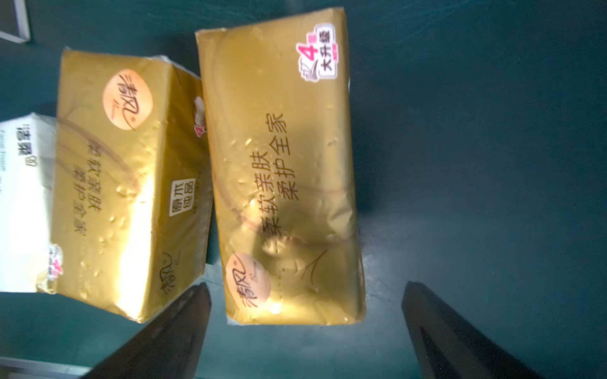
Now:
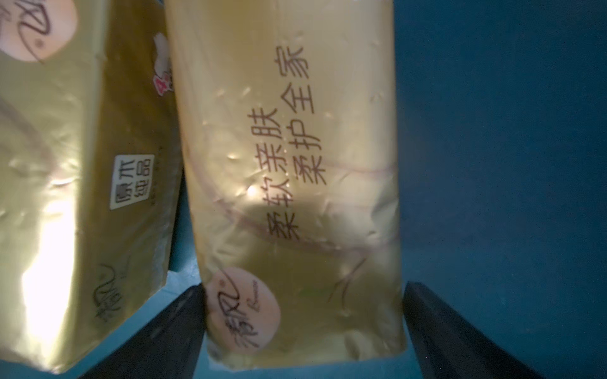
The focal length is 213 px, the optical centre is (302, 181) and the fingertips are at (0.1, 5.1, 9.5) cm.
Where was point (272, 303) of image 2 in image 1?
[266, 278]
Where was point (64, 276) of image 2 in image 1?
[144, 259]
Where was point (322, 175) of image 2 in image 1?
[296, 194]
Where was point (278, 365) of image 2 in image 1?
[271, 322]
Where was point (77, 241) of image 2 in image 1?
[151, 237]
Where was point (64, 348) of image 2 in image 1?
[143, 307]
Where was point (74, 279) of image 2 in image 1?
[150, 262]
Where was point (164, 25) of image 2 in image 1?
[201, 93]
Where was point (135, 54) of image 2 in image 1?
[183, 114]
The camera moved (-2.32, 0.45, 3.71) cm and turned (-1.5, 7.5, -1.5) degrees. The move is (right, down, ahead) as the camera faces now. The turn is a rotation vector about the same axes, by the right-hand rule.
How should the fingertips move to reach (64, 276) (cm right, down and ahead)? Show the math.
In image 1: (144, 259)
Lens distortion: small
Without the rotation = (144, 259) rotated by (1.5, -7.5, 1.5) degrees = (95, 256)
Parallax in x = 95 − 64 = 31 px
Pixels from centre = 95 − 302 = -207 px
Depth = (focal length × move right − pixels from centre × move ahead) ÷ parallax = (213 × (-2.32) − (-207) × 3.71) ÷ 31 = (-494.16 − (-767.97)) ÷ 31 = 273.81 ÷ 31 = 8.8 cm
Right of the camera ≈ -9.9 cm
Down from the camera ≈ 3.7 cm
Offset = (right, down, depth) − fingertips = (-9.9, 3.7, 8.8) − (0.1, 5.1, 9.5) = (-10.0, -1.4, -0.7) cm
Between the fingers? no
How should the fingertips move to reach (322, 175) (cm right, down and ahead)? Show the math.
In image 1: (296, 194)
Lens distortion: small
Without the rotation = (296, 194) rotated by (1.5, -7.5, 1.5) degrees = (268, 188)
Parallax in x = 268 − 322 = -54 px
Pixels from centre = 268 − 302 = -34 px
Depth = (focal length × move right − pixels from centre × move ahead) ÷ parallax = (213 × (-2.32) − (-34) × 3.71) ÷ (-54) = (-494.16 − (-126.14)) ÷ (-54) = -368.02 ÷ (-54) = 6.8 cm
Right of the camera = (x − centre x) × depth ÷ focal length = (322 − 302) × 6.8 ÷ 213 = 0.6 cm
Down from the camera = (y − centre y) × depth ÷ focal length = (175 − 181) × 6.8 ÷ 213 = -0.2 cm
Offset = (right, down, depth) − fingertips = (0.6, -0.2, 6.8) − (0.1, 5.1, 9.5) = (0.5, -5.3, -2.7) cm
Between the fingers? no
